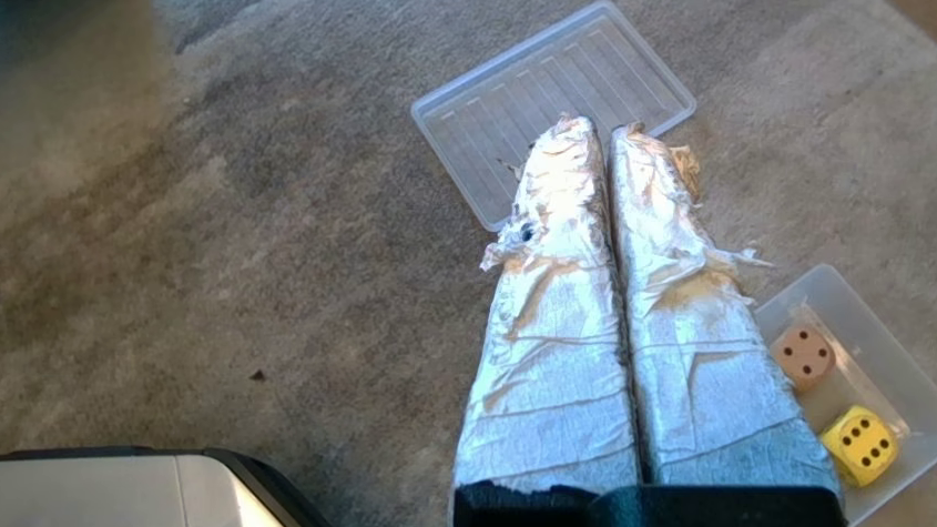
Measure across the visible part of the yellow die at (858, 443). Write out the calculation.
Actual size ≈ 5.5 cm
Opposite edges: (838, 419), (883, 473)
Size in pixels = √((883 − 838)² + (473 − 419)²) = 70 px
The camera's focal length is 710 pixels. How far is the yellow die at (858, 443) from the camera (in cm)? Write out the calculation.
Depth = focal length × actual size ÷ size in pixels = 710 × 5.5 ÷ 70 = 55.8 cm
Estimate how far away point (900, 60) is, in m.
0.800
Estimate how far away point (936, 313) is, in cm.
68.2
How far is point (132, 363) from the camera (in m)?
0.711
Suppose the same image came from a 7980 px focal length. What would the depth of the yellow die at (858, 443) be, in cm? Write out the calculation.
Depth = focal length × actual size ÷ size in pixels = 7980 × 5.5 ÷ 70 = 627.0 cm
